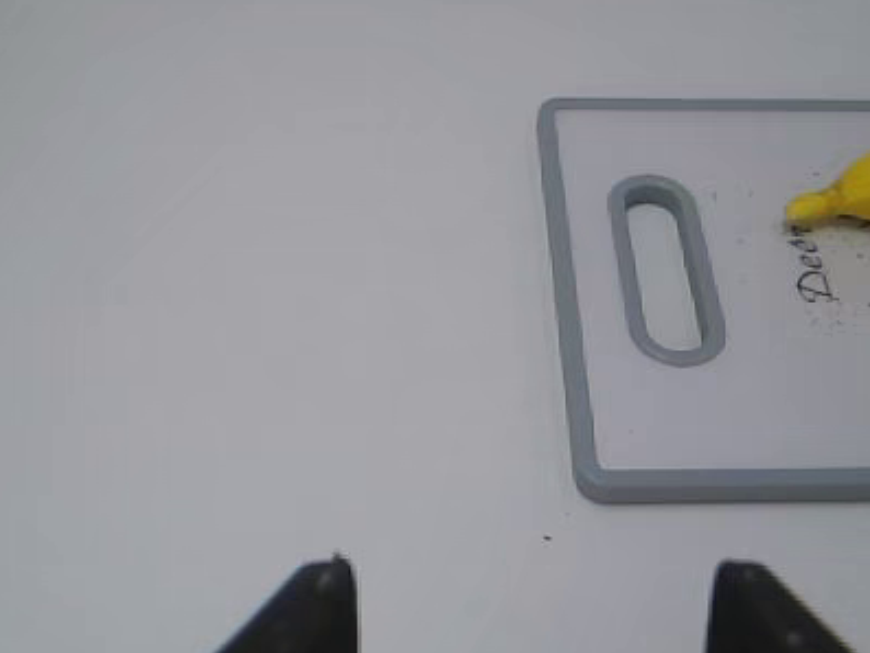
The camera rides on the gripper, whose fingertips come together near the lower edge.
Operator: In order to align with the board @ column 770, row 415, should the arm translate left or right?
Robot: Pretty sure it's right.
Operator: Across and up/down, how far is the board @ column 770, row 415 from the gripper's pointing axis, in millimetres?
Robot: You'd move 96 millimetres right and 93 millimetres down.
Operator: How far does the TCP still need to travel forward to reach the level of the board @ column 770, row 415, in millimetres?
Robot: Approx. 282 millimetres.
